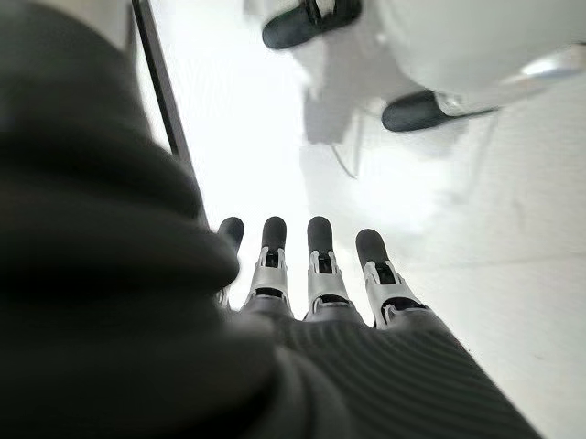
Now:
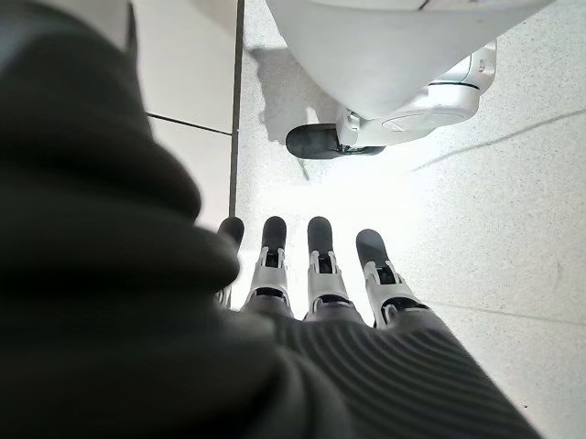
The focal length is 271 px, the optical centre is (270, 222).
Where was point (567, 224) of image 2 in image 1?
[508, 158]
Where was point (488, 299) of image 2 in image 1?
[457, 255]
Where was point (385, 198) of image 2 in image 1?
[331, 186]
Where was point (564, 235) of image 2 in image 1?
[509, 170]
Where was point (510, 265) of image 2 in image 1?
[466, 216]
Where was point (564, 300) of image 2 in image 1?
[537, 236]
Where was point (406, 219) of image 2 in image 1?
[355, 199]
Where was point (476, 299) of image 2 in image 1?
[446, 258]
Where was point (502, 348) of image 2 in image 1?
[490, 302]
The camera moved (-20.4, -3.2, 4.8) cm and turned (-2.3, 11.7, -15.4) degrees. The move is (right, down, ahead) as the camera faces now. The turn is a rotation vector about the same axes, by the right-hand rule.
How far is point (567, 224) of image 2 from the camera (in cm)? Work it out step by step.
Match in image 1: (508, 158)
Lens distortion: too large to triangulate
Depth by eye ≈ 45.4 cm
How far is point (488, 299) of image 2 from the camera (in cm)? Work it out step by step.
Match in image 1: (457, 255)
Lens distortion: small
Without the rotation = (457, 255) rotated by (2.3, -11.7, 15.4) degrees = (372, 278)
Parallax in x = 372 - 488 = -116 px
Pixels from centre = 372 - 270 = 102 px
Depth = (focal length · move right - pixels from centre · move ahead) / parallax = (271 · (-20.4) - 102 · 4.8) / (-116) = (-5528.4 - 489.6) / (-116) = -6018 / (-116) = 51.9 cm
